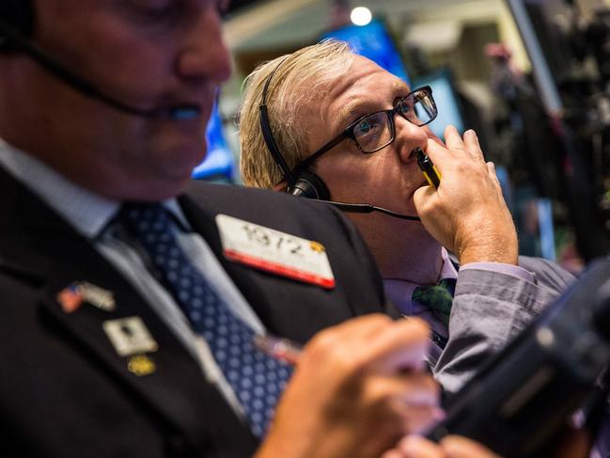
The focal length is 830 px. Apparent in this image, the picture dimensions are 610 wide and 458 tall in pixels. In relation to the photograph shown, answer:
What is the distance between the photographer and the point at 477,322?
1.40 m

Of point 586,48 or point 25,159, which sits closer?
point 25,159

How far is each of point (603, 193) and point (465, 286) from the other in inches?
108

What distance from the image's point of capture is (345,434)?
0.77 metres

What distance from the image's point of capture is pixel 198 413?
826 mm

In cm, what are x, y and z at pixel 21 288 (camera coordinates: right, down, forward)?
(-28, 6, 83)

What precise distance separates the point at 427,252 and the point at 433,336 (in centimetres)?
24

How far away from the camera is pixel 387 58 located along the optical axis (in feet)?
17.3

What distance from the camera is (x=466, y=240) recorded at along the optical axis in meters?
1.62

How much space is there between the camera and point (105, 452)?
0.76m

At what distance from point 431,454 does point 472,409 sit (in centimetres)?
6

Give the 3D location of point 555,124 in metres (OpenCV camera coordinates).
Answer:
(1.29, -0.54, 4.30)

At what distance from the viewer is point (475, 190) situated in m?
1.71

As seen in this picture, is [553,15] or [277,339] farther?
[553,15]

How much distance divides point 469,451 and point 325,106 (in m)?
1.28

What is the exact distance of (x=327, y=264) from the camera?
3.60ft

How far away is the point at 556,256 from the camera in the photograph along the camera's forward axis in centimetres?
611

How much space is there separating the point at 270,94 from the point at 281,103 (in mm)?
42

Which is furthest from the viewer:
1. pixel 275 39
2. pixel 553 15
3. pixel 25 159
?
pixel 275 39

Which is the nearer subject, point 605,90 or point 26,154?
point 26,154

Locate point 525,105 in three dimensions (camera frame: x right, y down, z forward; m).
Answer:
(1.32, -0.73, 4.96)

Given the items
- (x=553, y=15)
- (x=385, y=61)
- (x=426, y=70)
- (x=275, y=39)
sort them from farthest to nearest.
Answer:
(x=275, y=39) → (x=426, y=70) → (x=385, y=61) → (x=553, y=15)

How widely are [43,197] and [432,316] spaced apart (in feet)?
3.46
